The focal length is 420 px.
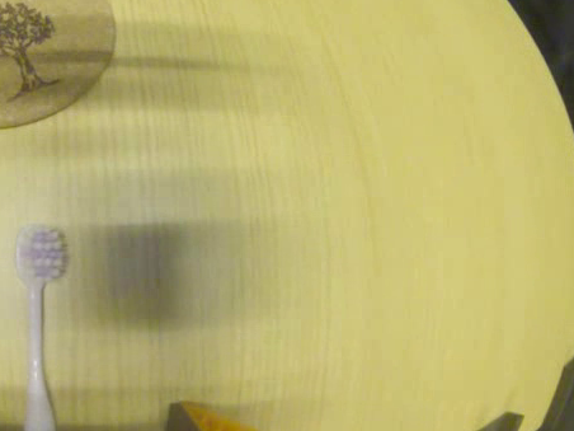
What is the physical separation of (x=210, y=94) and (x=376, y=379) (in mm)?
155

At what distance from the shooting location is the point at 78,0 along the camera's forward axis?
0.428 ft

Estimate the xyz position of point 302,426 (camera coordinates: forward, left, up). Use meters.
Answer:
(0.157, -0.017, -0.098)

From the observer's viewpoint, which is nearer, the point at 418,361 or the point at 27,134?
the point at 27,134

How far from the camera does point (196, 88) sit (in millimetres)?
149

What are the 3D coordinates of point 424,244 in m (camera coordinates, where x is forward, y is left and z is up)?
(0.194, -0.070, -0.014)

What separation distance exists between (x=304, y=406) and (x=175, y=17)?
188 mm

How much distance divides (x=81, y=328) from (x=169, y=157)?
75 millimetres

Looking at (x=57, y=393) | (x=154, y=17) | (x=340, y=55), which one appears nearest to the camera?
(x=57, y=393)

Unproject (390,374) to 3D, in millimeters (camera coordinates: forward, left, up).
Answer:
(180, -57, -79)

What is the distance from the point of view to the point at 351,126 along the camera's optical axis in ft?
0.593

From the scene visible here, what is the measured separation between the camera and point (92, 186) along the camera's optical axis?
0.126 metres

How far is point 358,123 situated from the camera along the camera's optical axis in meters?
0.183

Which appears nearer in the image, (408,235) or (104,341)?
(104,341)

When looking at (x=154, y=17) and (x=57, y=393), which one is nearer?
(x=57, y=393)

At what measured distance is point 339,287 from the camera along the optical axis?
0.168 meters

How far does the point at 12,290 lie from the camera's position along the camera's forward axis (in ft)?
0.359

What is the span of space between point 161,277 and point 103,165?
1.92 inches

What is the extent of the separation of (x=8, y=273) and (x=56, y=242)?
0.069 feet

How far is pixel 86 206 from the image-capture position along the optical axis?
0.409ft

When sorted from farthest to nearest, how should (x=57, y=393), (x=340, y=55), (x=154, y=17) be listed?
(x=340, y=55) > (x=154, y=17) > (x=57, y=393)

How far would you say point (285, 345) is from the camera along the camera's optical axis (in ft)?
0.506

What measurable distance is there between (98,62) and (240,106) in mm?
57
